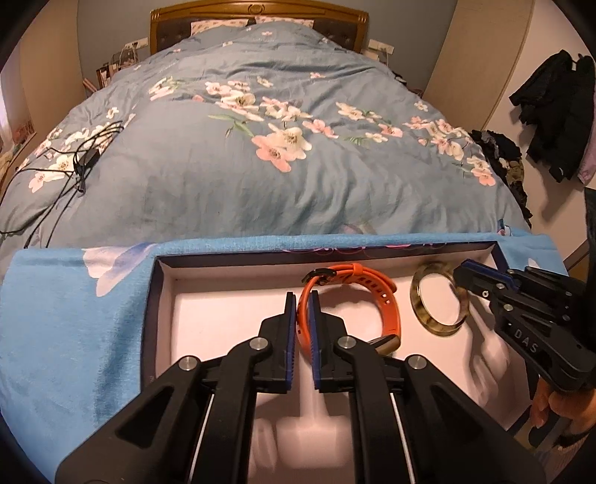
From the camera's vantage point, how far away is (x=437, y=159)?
0.505 m

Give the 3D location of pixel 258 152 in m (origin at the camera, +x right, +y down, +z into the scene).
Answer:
(-0.064, -0.134, 0.328)

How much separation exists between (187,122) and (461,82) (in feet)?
7.368

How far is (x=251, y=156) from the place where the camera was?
0.315m

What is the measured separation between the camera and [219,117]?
33.6 centimetres

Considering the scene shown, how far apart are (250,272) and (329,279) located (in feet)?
0.158

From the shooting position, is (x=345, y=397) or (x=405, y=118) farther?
(x=405, y=118)

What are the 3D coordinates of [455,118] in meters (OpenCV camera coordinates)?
(1.407, -1.100, 1.505)

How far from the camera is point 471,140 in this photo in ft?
1.848

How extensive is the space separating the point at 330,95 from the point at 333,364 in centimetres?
79.6

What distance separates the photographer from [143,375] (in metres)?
0.079

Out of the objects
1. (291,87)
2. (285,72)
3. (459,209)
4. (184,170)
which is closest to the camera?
(184,170)

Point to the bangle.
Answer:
(421, 309)

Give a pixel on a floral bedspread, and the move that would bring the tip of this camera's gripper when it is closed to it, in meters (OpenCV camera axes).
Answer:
(261, 168), offset (-0.055, -0.137, 0.183)

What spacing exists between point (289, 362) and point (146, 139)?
370 millimetres

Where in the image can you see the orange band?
(376, 287)

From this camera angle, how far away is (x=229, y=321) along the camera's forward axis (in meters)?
0.131

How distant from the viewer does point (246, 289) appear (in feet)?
0.471

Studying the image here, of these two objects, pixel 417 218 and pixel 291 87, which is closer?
pixel 417 218

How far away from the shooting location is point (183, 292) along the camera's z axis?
0.136 m
